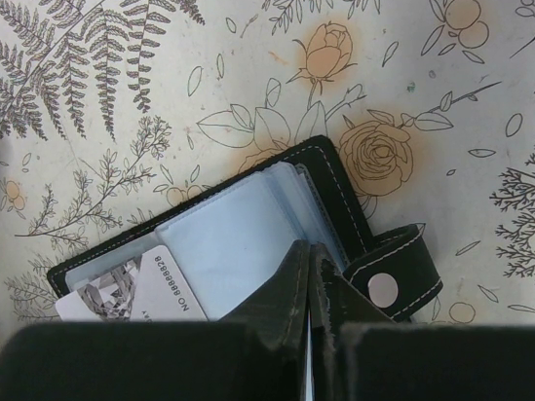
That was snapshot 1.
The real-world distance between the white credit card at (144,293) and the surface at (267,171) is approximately 7.7 cm.
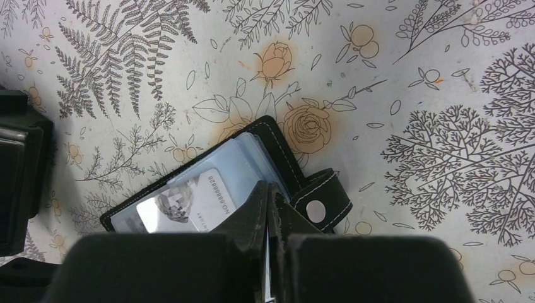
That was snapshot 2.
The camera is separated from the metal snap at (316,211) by 14.1 cm.
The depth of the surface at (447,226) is 13.0 cm.
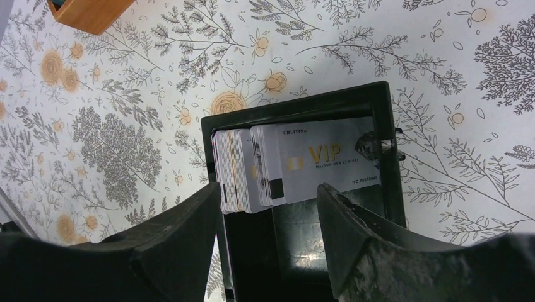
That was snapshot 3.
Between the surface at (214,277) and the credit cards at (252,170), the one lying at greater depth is the surface at (214,277).
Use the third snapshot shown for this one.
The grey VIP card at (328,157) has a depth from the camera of 19.6 cm.
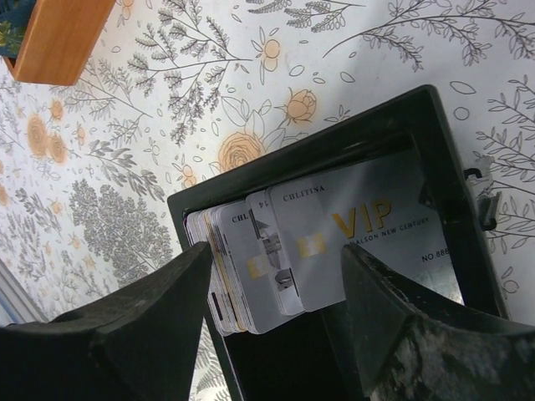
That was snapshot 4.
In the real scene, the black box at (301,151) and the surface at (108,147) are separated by 23.9 cm, point to point.
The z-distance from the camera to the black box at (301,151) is 13.6 cm.
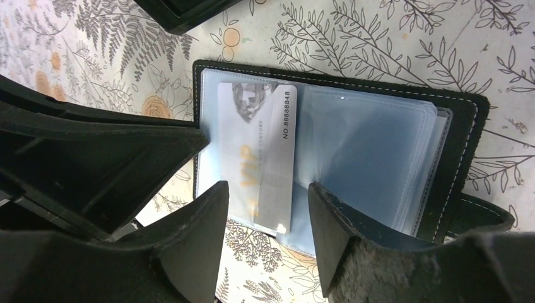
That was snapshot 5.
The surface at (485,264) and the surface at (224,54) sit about 16.8 cm from each other.
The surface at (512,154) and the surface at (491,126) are 1.3 cm apart.
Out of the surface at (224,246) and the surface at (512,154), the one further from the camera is the surface at (224,246).
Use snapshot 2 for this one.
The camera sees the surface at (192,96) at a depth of 16.8 cm.
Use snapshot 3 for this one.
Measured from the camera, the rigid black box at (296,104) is 16.2 cm away.
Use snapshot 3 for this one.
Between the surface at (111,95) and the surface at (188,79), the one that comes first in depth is the surface at (188,79).
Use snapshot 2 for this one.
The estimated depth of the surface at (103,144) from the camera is 20.4 cm.
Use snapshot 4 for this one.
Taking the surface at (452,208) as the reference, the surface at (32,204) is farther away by 31.5 cm.
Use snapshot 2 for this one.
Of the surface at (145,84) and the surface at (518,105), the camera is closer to the surface at (518,105).
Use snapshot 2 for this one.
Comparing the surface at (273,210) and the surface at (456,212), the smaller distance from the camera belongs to the surface at (273,210).
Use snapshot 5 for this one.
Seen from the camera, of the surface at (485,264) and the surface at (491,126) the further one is the surface at (491,126).
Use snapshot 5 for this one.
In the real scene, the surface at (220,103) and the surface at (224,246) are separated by 11.0 cm, point to point.
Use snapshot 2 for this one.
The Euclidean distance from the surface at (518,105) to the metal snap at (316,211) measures 9.8 cm.
